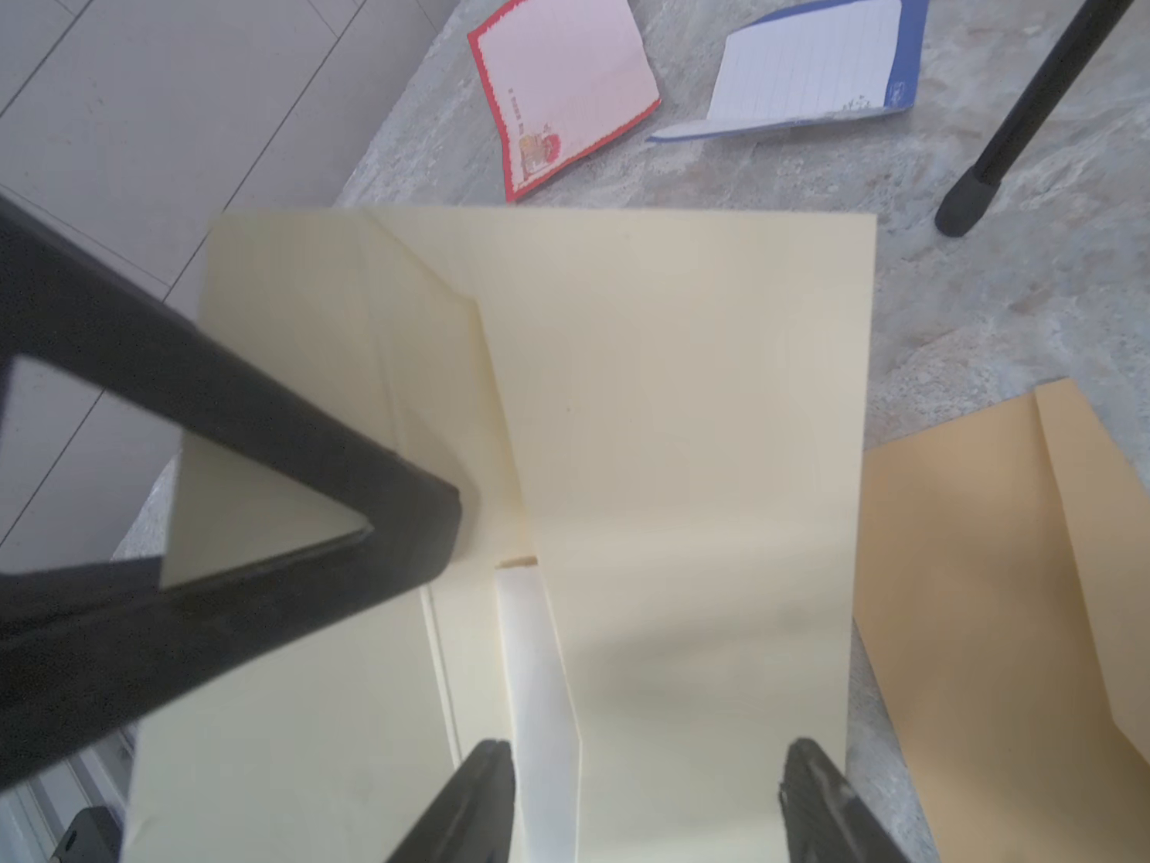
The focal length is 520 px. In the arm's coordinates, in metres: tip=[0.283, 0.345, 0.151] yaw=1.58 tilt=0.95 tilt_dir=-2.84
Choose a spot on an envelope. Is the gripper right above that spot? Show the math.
Envelope: pixel (1116, 766)
Spot straight below the gripper: (771, 741)
Error right in the image: about 0.111 m
Error up in the image: about -0.005 m
Image right, in the arm's axes = (cos(yaw), sin(yaw)) = (cos(1.58), sin(1.58)) = (-0.009, 1.000)
Image up, in the arm's axes = (-sin(yaw), cos(yaw)) = (-1.000, -0.009)
Move = error right * image right + error up * image up = 0.111 * (-0.009, 1.000) + (-0.005) * (-1.000, -0.009) = (0.004, 0.111) m
New position = tip + move = (0.283, 0.345) + (0.004, 0.111) = (0.287, 0.456) m
Distance to move = sqrt(0.004^2 + 0.111^2) = 0.111 m
Lined up (within 0.02 m)? 0.111 >= 0.02, so no
